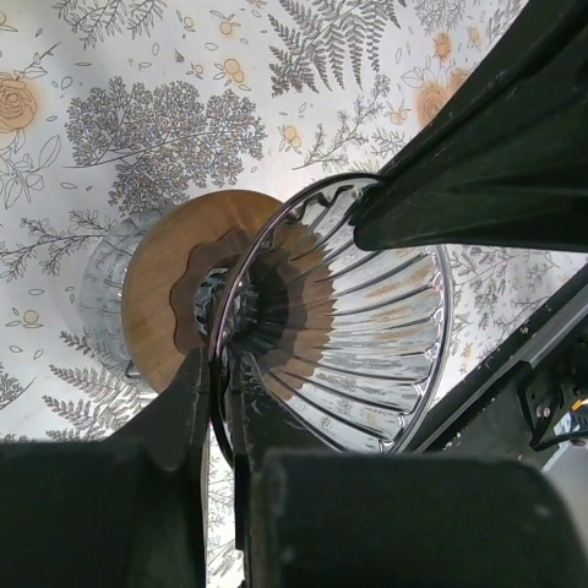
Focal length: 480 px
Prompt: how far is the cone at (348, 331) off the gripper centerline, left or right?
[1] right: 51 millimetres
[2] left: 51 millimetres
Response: 1

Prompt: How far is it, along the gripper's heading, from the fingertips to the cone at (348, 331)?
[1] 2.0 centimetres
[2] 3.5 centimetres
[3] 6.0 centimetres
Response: 2

